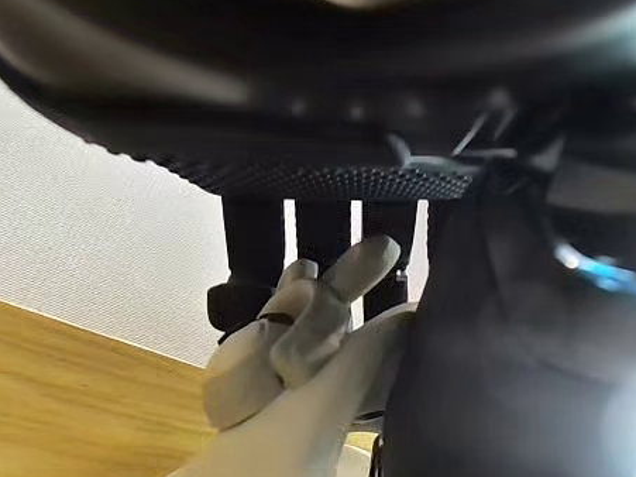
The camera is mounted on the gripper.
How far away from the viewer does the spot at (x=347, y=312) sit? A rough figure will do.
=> 3 in
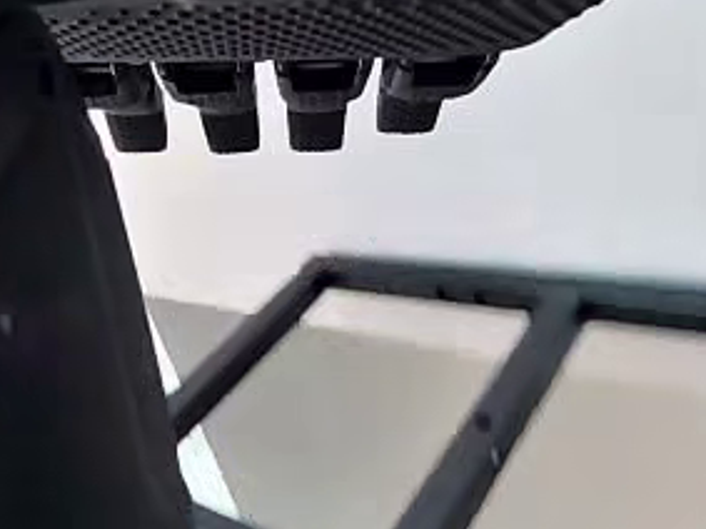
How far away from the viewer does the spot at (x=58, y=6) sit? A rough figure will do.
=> 2 in
